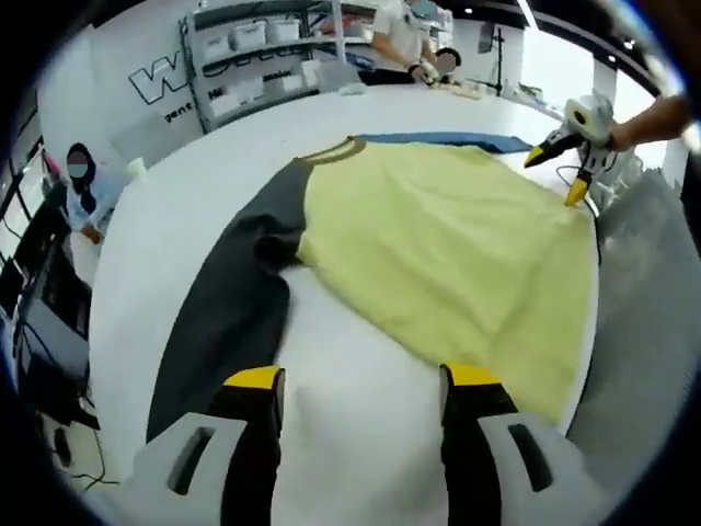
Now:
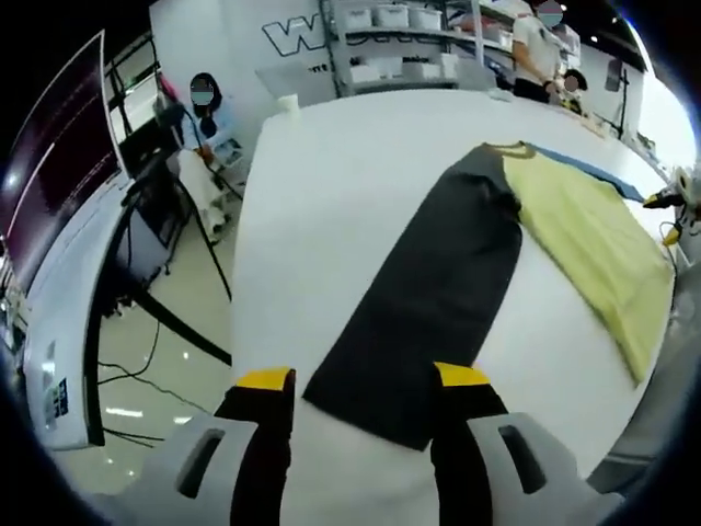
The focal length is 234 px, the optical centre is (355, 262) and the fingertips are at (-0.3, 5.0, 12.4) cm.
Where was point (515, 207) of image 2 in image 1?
[287, 250]
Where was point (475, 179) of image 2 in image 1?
[253, 223]
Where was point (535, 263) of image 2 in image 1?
[321, 320]
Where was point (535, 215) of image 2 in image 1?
[321, 246]
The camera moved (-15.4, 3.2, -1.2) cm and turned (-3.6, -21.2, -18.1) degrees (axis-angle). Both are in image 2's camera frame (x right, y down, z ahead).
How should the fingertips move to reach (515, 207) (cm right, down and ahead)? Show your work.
Same point in image 1: (287, 250)
Lens distortion: too large to triangulate
Depth ≈ 20.7 cm
Right of the camera ≈ 17.6 cm
Down from the camera ≈ -6.0 cm
Offset = (right, down, depth) - fingertips = (17.6, -6.0, 20.7) - (-0.3, 5.0, 12.4) = (17.9, -11.0, 8.3) cm
Between the fingers? no
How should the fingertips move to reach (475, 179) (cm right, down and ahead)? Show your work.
Same point in image 1: (253, 223)
Lens distortion: too large to triangulate
Depth ≈ 26.5 cm
Right of the camera ≈ 16.0 cm
Down from the camera ≈ -11.1 cm
Offset = (right, down, depth) - fingertips = (16.0, -11.1, 26.5) - (-0.3, 5.0, 12.4) = (16.3, -16.1, 14.1) cm
Between the fingers? no
